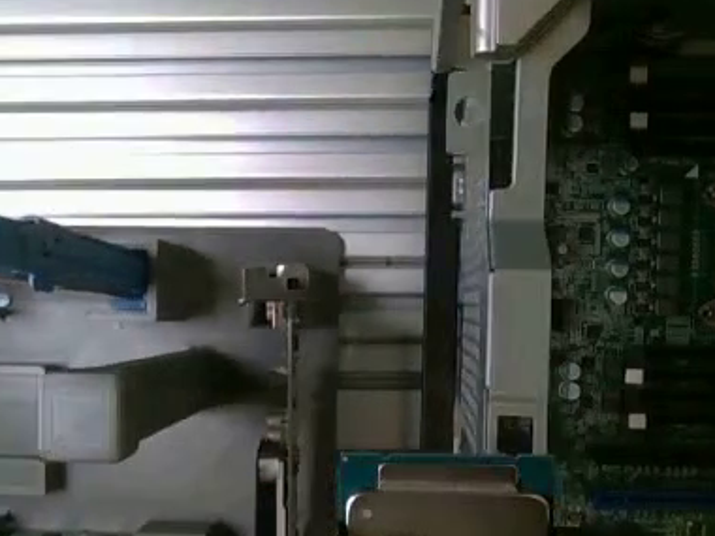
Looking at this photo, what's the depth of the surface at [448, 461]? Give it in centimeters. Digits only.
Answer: 14.4
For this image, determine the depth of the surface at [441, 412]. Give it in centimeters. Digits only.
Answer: 35.1
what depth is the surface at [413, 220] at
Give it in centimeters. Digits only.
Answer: 37.6
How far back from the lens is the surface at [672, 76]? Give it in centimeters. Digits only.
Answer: 34.8
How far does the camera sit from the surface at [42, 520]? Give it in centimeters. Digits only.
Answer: 37.3
